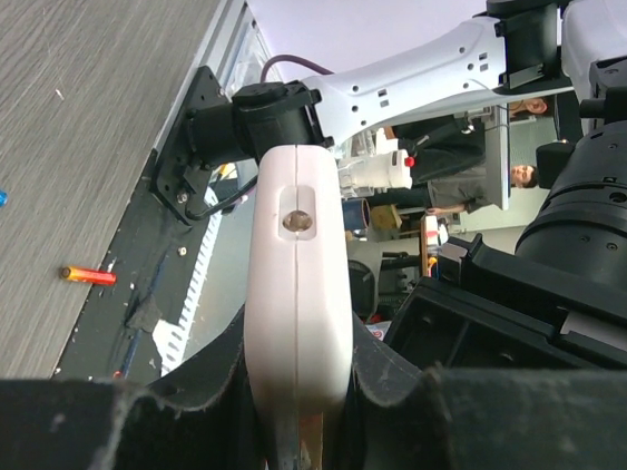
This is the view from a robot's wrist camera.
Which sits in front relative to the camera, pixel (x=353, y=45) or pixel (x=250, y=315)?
pixel (x=250, y=315)
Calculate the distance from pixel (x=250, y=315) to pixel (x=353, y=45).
72.9 centimeters
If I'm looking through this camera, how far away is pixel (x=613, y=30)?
33.1 centimeters
